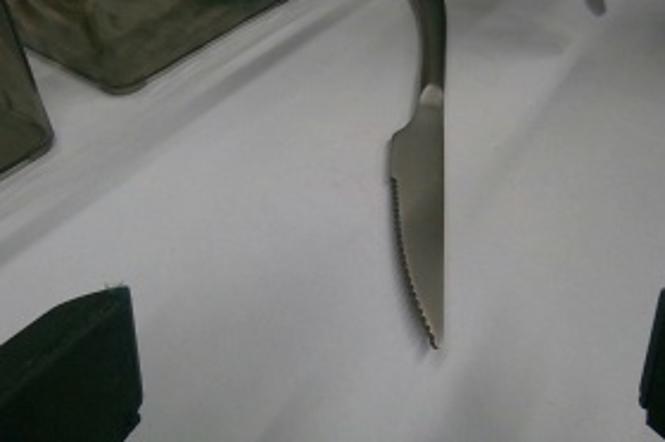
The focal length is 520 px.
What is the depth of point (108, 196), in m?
0.177
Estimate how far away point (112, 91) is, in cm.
20.7
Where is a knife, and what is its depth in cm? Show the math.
Location: (416, 146)
Edge pixels: (390, 165), (442, 166)
Size in the image = sqrt((442 - 390)^2 + (166 - 165)^2) = 52 px
Actual size ≈ 2.0 cm
Distance from the camera = focal length * actual size / size in the image = 520 * 2.0 / 52 = 20.0 cm
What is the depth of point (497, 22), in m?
0.284
